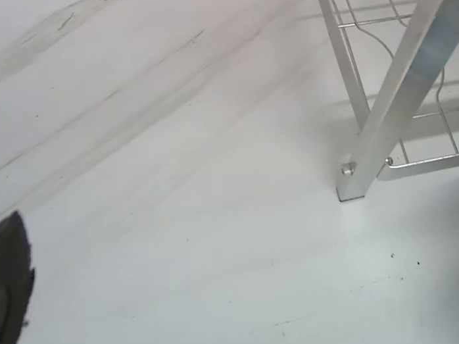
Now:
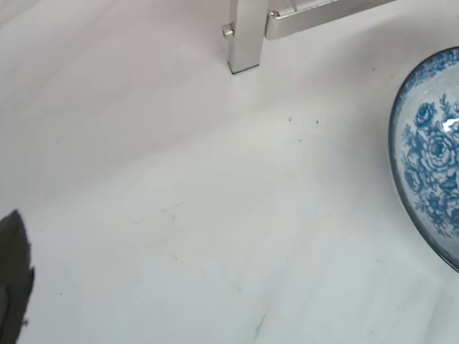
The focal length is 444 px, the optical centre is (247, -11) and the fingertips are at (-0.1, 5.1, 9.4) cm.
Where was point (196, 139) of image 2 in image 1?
[306, 259]
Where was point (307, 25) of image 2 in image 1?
[416, 172]
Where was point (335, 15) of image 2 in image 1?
[443, 166]
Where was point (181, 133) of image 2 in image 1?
[292, 251]
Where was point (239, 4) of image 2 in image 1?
[364, 151]
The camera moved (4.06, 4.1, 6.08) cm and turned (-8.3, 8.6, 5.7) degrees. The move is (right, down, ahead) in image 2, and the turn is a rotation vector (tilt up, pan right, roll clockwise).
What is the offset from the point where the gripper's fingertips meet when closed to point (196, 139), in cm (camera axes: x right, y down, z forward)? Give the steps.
Match in image 1: (306, 259)
Lens distortion: small
With the camera's turn undone = (306, 259) rotated by (8.3, -8.6, -5.7) degrees = (258, 172)
Disparity in x = 258 - 196 = 62 px
Pixels from centre = 258 - 247 = 11 px
Depth = (focal length * move right - pixels from centre * move ahead) / disparity = (444 * 4.06 - 11 * 6.08) / 62 = (1802.64 - 66.88) / 62 = 1735.76 / 62 = 28.0 cm
Right of the camera ≈ -3.2 cm
Down from the camera ≈ 8.8 cm
Offset = (right, down, depth) - fingertips = (-3.2, 8.8, 28.0) - (-0.1, 5.1, 9.4) = (-3.1, 3.7, 18.6) cm
Is that point where the fingertips would close? no
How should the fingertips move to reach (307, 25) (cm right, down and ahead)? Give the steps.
Match in image 1: (416, 172)
Lens distortion: small, but non-square pixels can throw off triangulation
Depth by eye ≈ 27.2 cm
Right of the camera = (x - centre x) * depth / focal length = (307 - 247) * 27.2 / 444 = 3.7 cm
Down from the camera = (y - centre y) * depth / focal length = (25 - (-11)) * 27.2 / 444 = 2.2 cm
Offset = (right, down, depth) - fingertips = (3.7, 2.2, 27.2) - (-0.1, 5.1, 9.4) = (3.8, -2.9, 17.8) cm
Is that point where the fingertips would close? no
